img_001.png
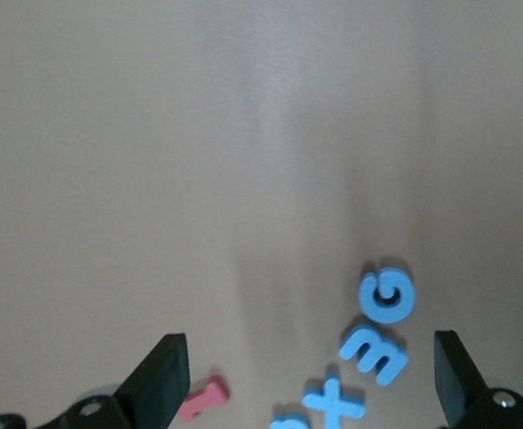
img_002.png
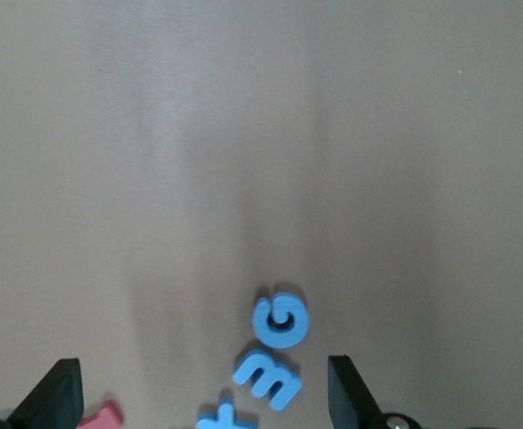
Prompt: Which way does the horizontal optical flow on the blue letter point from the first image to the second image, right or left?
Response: Left.

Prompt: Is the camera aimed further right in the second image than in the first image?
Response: Yes.

